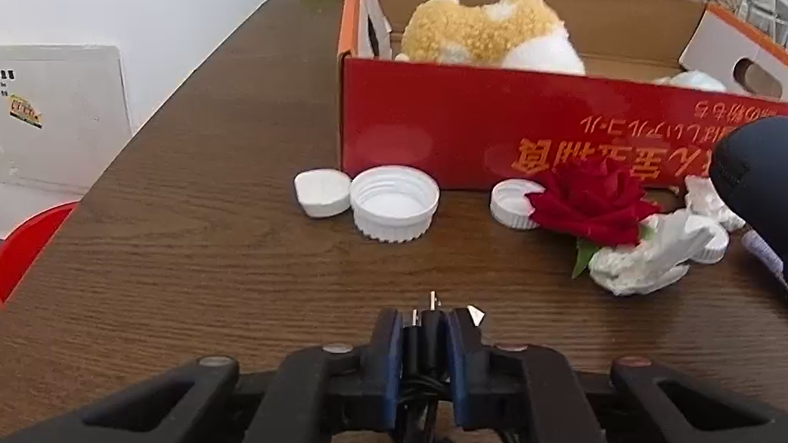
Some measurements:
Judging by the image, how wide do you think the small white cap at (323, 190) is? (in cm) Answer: 2.6 cm
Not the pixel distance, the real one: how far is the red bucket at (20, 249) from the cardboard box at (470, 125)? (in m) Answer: 0.979 m
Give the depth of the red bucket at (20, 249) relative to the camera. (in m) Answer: 0.850 m
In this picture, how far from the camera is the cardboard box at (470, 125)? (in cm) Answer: 27.1 cm
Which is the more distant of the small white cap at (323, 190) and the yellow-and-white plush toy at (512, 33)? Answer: The yellow-and-white plush toy
